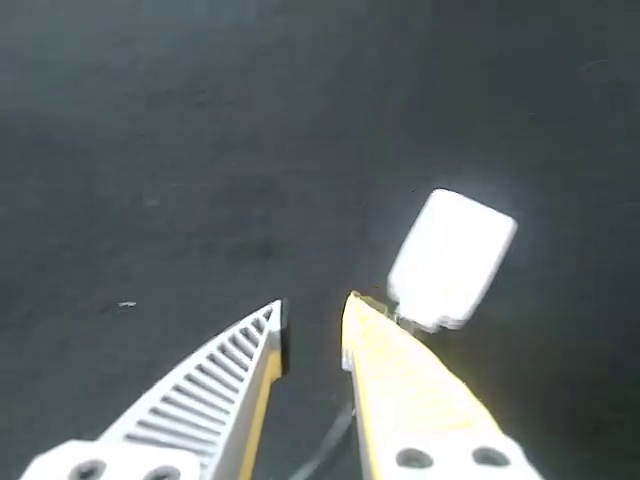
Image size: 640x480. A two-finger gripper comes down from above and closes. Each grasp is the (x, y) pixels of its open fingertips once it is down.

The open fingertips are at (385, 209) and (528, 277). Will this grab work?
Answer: Yes

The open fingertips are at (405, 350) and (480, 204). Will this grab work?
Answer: Yes

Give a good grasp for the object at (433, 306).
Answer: [[380, 233], [511, 295]]

